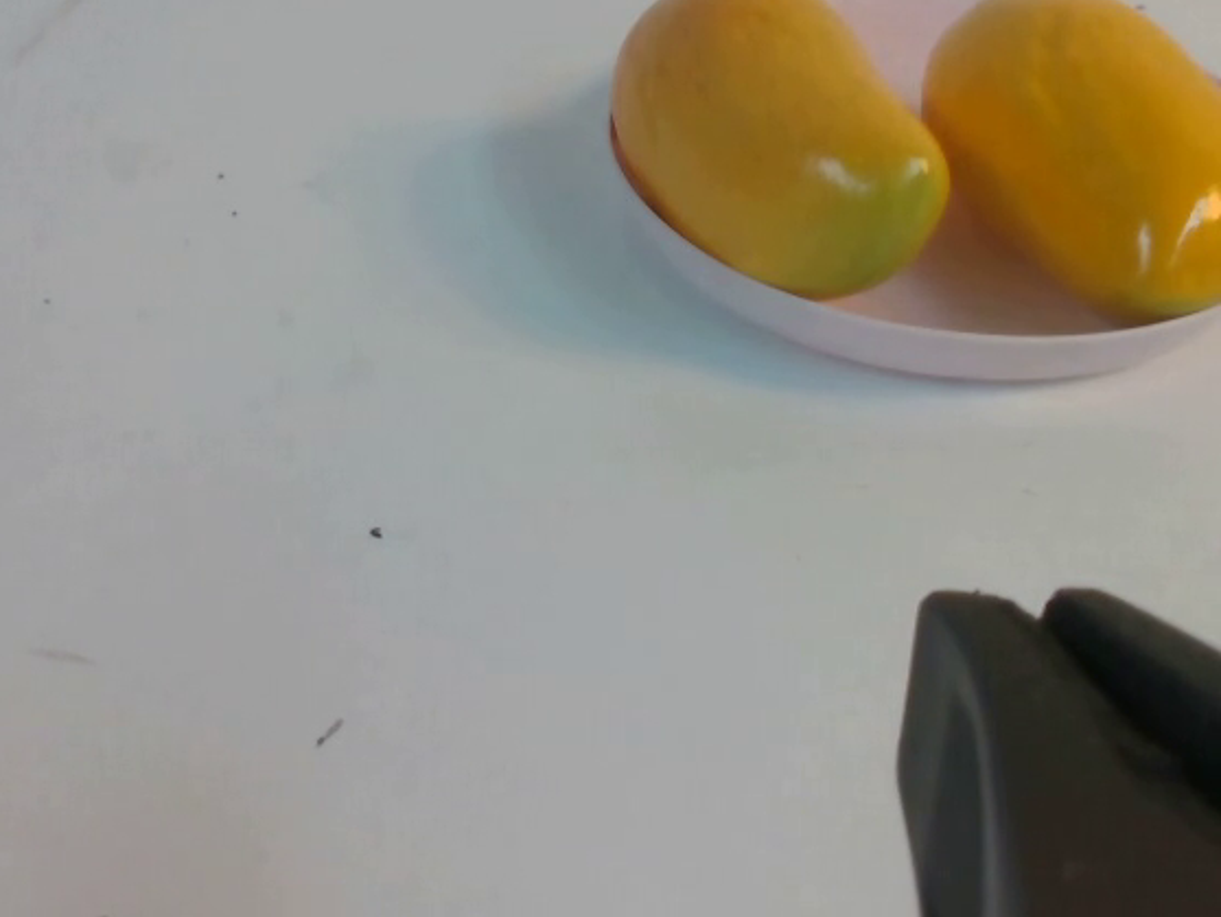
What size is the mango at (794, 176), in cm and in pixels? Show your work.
Actual span ≈ 9.0 cm
Opposite edges: (661, 0), (875, 283)
Span in pixels = √((875 - 661)² + (283 - 0)²) = 355 px
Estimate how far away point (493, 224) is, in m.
0.372
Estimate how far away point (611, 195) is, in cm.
38.1
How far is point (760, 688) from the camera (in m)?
0.256
